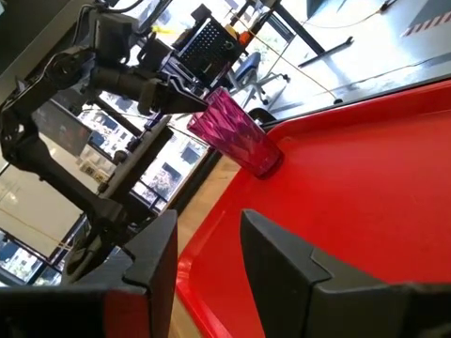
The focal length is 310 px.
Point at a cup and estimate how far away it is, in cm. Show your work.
Pixel: (235, 131)
Edges: (225, 154), (252, 118)
Size in the image = sqrt((252 - 225)^2 + (154 - 118)^2) = 45 px
Physical size ≈ 7.1 cm
Distance from the camera = focal length * physical size / size in the image = 310 * 7.1 / 45 = 48.9 cm
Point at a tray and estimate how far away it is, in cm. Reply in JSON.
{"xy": [365, 178], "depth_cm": 33.7}
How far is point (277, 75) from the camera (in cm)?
356.6
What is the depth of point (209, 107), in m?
0.47
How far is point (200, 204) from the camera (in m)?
0.72
